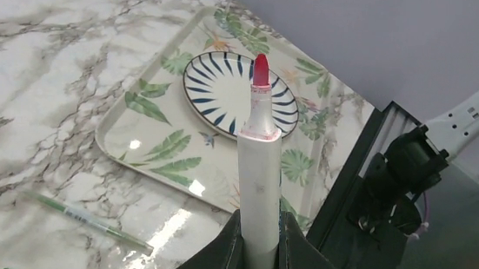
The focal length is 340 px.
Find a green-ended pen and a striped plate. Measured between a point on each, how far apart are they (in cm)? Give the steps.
Green-ended pen: at (82, 216), depth ≈ 37.1 cm
Striped plate: at (217, 77), depth ≈ 57.4 cm
Offset across the image ≈ 23.8 cm
Depth offset = 57.4 − 37.1 = 20.3 cm
Straight-line distance = √(offset across the image² + depth offset²) = √(23.8² + 20.3²) = 31.3 cm
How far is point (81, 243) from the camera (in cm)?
35.7
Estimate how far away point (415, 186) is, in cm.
51.9
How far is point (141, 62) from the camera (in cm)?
53.9
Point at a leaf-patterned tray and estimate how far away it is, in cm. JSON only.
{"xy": [149, 132], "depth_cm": 46.7}
